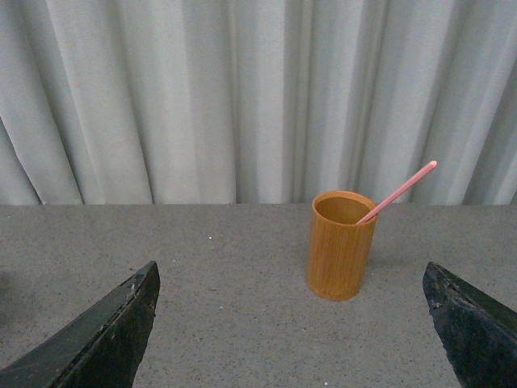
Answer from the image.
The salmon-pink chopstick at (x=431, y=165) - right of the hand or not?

Yes

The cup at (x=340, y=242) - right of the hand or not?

Yes

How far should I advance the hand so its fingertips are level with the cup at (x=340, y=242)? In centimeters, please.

23.1 cm

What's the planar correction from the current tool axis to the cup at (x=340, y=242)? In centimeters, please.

8.9 cm right, then 17.0 cm down

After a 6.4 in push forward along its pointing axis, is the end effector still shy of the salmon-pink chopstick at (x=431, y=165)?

Yes

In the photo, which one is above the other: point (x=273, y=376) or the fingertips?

The fingertips

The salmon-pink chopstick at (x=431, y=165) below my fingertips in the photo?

No

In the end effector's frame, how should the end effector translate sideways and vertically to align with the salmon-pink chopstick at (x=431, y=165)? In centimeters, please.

16.8 cm right, then 6.5 cm down

